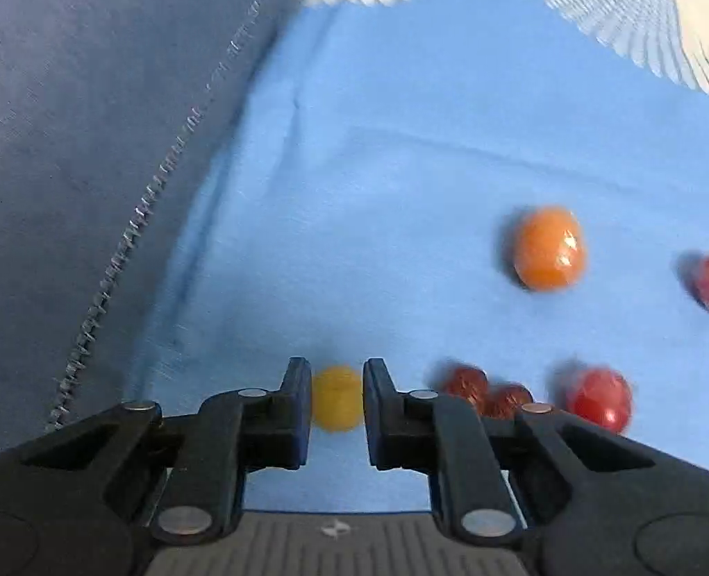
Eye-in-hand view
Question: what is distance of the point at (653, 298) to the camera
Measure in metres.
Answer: 0.241 m

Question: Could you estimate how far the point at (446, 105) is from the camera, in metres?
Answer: 0.290 m

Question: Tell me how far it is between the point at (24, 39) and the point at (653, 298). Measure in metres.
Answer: 0.303 m

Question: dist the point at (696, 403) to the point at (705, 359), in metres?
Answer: 0.026 m

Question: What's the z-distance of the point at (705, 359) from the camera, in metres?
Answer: 0.227 m

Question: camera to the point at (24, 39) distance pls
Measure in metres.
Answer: 0.132 m

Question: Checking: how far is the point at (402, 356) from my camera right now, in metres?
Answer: 0.228 m

